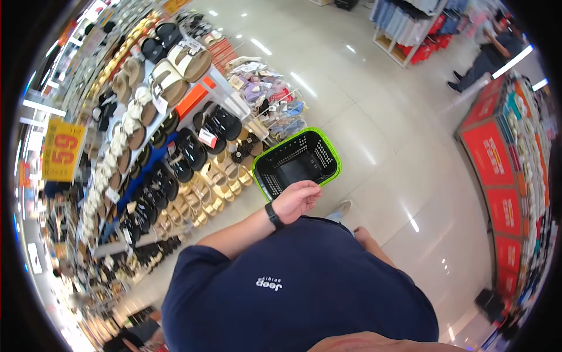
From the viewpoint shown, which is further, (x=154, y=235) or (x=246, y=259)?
(x=154, y=235)

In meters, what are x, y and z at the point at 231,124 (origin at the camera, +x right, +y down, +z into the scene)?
(-0.232, -0.227, 0.687)

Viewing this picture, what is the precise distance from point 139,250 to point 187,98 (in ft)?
5.241

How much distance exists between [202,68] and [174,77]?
0.281 feet

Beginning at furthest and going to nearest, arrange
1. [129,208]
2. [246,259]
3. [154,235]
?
[154,235] > [129,208] > [246,259]

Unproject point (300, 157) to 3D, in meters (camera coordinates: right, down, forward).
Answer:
(0.118, -0.213, 1.653)

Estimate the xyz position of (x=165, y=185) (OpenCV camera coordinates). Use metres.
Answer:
(-0.595, 0.026, 0.723)

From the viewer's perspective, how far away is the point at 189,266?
10.60 inches

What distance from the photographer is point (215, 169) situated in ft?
3.507

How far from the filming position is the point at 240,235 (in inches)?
15.71

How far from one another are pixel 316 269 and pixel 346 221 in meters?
1.360

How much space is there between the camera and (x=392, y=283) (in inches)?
9.61

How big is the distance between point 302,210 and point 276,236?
0.099 m

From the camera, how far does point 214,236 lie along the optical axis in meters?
0.401

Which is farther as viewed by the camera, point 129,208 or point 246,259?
point 129,208

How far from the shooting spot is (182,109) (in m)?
0.664

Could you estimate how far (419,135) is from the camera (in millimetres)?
1832

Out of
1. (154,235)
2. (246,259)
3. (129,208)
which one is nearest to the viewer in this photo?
(246,259)

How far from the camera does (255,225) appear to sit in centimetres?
40.6

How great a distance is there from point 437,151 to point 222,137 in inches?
108.94

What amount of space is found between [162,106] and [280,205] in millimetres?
412

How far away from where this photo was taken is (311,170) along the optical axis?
167.3 centimetres
